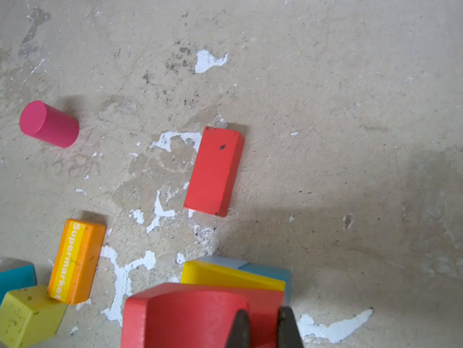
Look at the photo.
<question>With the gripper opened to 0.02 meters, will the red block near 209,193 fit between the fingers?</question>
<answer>No</answer>
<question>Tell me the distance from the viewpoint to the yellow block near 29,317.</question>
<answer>0.177 meters</answer>
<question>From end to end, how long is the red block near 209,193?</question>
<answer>0.059 meters</answer>
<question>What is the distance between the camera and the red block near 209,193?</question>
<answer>0.177 meters</answer>
